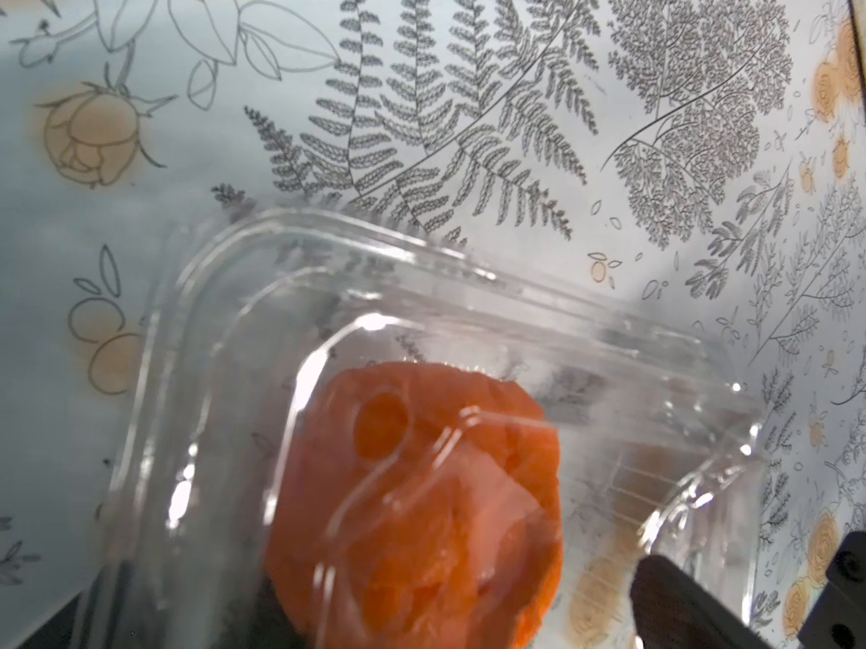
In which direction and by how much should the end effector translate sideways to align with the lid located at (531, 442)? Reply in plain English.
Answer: It comes to 3.0cm to the right.
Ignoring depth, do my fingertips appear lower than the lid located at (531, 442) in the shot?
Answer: Yes.
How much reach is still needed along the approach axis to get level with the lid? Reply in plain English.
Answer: Approximately 1.6cm.
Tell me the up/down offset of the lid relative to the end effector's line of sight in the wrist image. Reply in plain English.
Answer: 1.7cm up in the tool frame.
